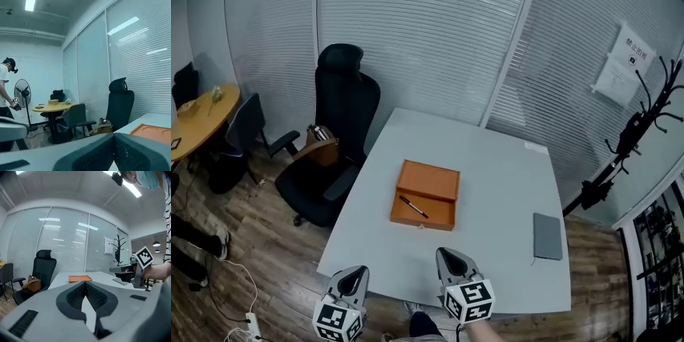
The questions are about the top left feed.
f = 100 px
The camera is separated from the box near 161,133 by 1.1 ft.
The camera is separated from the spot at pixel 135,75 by 3.3 ft.
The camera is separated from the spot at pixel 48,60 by 10.6 ft.
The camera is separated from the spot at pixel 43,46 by 10.4 ft.
